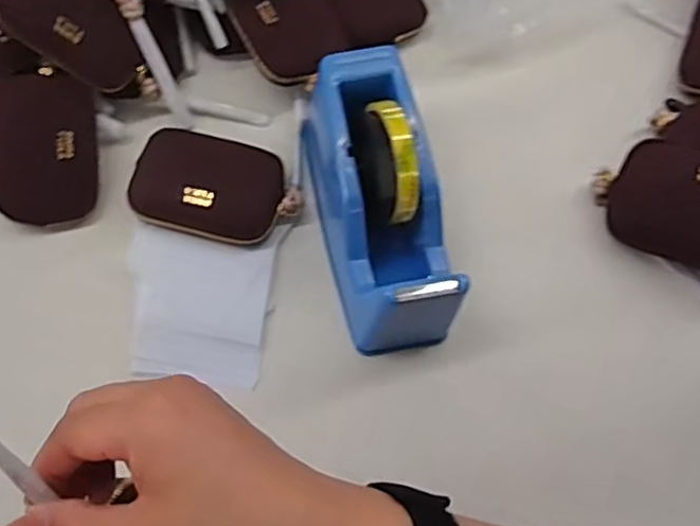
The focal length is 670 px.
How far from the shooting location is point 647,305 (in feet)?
1.818

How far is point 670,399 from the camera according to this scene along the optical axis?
21.19 inches

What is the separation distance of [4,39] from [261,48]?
0.205 m

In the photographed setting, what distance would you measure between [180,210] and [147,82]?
119mm

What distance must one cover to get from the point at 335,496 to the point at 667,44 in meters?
0.540

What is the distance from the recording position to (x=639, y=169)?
0.543 meters

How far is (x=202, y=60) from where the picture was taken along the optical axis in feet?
1.914

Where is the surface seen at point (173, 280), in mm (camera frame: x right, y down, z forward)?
(-137, 13, 495)

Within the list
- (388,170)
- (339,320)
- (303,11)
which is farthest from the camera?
(303,11)

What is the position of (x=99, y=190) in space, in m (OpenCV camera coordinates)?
(-0.203, -0.059, 0.514)

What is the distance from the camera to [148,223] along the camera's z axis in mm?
512

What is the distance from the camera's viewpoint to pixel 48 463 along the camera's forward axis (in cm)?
25.7

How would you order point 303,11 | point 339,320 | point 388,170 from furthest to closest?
point 303,11, point 339,320, point 388,170

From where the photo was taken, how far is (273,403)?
0.477 metres

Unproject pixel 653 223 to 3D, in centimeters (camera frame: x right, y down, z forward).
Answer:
(21.5, -2.9, 53.6)

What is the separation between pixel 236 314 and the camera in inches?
19.32

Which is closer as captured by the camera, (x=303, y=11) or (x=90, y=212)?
(x=90, y=212)

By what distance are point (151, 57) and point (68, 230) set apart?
0.156 m

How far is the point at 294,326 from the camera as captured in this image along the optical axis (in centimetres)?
50.3

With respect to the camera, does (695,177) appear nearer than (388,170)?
No

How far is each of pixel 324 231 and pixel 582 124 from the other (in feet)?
0.729

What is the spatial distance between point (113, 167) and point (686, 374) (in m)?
0.461
